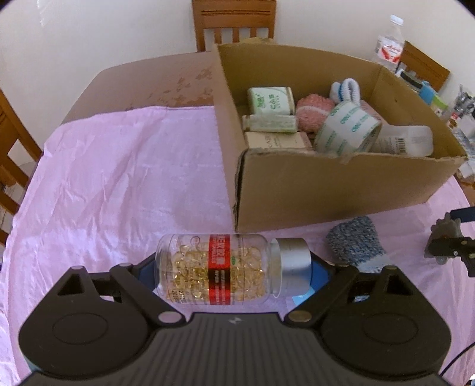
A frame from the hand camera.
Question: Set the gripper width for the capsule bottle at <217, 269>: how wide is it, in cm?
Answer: About 4.0 cm.

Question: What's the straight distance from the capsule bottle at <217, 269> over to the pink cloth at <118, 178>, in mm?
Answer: About 188 mm apart.

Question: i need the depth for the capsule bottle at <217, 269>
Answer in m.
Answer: 0.109 m.

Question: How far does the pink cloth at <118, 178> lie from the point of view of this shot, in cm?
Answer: The camera is 23.3 cm from the pink cloth at <118, 178>.

